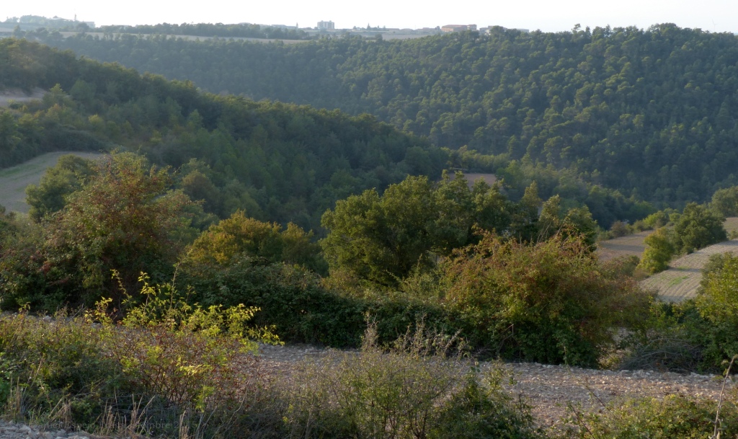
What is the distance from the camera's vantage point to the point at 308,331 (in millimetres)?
7902

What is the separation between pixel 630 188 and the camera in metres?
58.2

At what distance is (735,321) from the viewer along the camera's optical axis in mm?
7336

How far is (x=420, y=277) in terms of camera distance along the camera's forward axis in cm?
1066

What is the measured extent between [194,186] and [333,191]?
12.0 metres

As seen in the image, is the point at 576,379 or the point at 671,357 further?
the point at 671,357

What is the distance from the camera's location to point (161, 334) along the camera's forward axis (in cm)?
419

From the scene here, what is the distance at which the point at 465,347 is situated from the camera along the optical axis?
289 inches

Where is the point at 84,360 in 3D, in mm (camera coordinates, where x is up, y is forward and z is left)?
(-948, 4137, 1908)

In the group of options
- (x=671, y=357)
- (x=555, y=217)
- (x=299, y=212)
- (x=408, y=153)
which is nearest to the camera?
(x=671, y=357)

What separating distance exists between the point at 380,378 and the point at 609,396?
2909 mm

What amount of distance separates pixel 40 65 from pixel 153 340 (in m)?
39.8

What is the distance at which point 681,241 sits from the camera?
34594mm

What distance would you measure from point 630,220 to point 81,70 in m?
40.8

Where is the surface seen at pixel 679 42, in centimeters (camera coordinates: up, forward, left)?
(1930, 6738, -3399)

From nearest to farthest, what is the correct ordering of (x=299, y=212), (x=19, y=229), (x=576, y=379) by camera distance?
1. (x=576, y=379)
2. (x=19, y=229)
3. (x=299, y=212)

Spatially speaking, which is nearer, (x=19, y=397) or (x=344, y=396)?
(x=19, y=397)

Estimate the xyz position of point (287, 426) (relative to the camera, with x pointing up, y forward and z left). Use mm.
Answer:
(-1366, 4070, 535)

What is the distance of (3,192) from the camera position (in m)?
22.7

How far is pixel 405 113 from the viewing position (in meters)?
67.9

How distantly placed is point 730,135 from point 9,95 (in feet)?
189

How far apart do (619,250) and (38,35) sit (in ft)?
212
